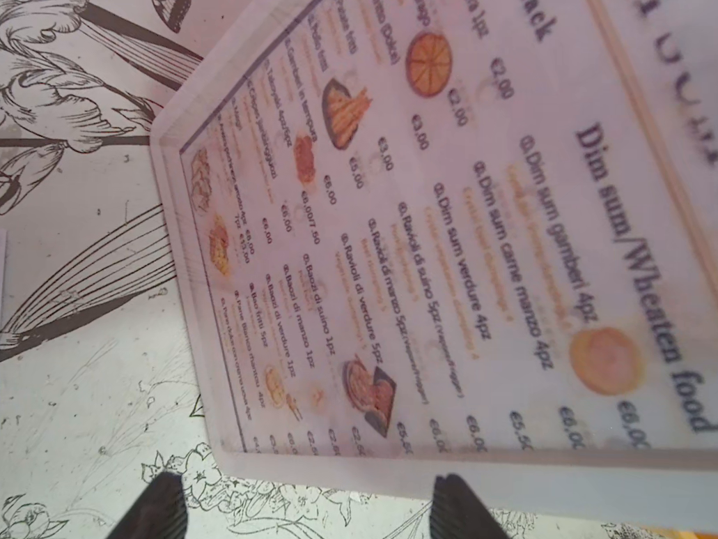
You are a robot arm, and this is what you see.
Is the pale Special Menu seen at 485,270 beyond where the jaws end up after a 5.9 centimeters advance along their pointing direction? No.
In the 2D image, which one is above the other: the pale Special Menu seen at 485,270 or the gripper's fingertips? The pale Special Menu seen at 485,270.
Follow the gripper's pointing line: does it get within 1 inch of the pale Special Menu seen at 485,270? No.
